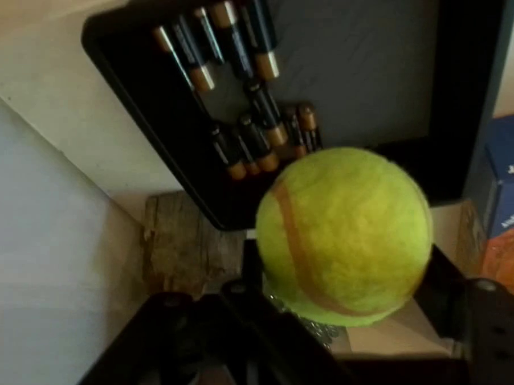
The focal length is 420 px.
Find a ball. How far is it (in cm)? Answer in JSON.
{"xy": [343, 215], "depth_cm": 13.0}
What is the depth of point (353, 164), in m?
0.139
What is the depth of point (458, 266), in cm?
42.4
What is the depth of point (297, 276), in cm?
13.6
